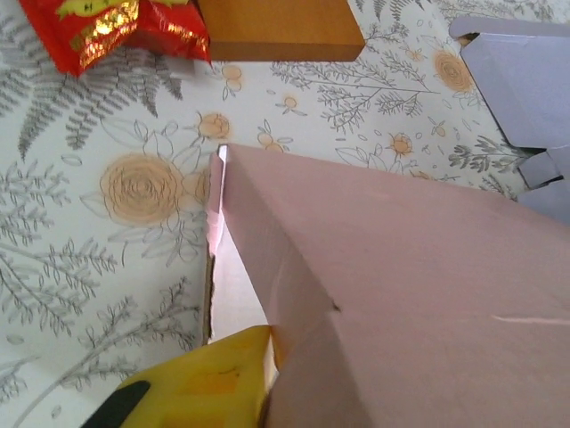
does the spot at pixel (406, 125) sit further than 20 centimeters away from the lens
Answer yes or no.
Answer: Yes
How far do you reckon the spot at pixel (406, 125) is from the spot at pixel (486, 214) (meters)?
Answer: ~0.110 meters
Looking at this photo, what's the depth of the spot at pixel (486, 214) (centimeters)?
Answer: ~18.7 centimeters
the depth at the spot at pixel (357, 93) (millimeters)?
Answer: ~263 millimeters
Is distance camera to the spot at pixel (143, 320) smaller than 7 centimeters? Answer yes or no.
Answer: No
